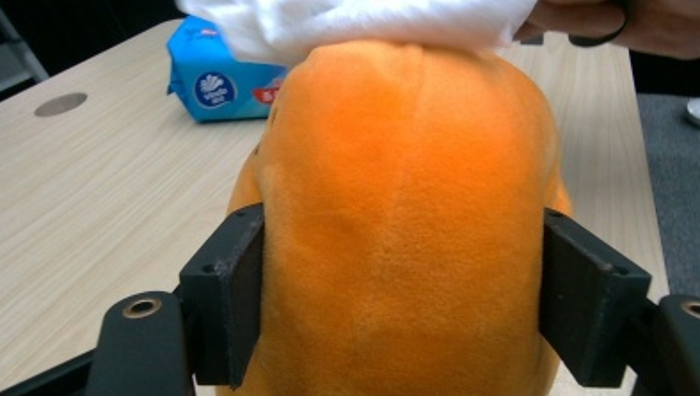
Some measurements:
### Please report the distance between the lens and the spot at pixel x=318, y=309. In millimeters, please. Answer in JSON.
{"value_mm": 69}

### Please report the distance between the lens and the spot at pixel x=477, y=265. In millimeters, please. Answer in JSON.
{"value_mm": 68}

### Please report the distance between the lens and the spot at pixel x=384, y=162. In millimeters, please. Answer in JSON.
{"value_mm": 70}

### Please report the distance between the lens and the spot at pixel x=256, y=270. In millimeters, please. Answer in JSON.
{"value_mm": 76}

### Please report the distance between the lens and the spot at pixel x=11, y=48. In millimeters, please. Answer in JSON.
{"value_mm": 1575}

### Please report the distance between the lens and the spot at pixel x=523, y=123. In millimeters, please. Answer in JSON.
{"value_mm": 79}

